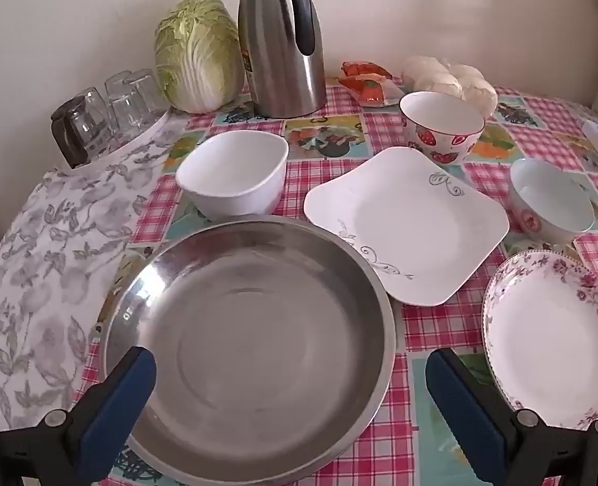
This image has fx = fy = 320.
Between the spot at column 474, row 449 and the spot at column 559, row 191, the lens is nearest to the spot at column 474, row 449.
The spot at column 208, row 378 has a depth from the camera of 23 cm.
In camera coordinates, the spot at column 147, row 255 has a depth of 33 cm.
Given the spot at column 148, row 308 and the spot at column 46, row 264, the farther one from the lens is the spot at column 46, row 264.
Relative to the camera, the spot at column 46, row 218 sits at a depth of 40 cm.
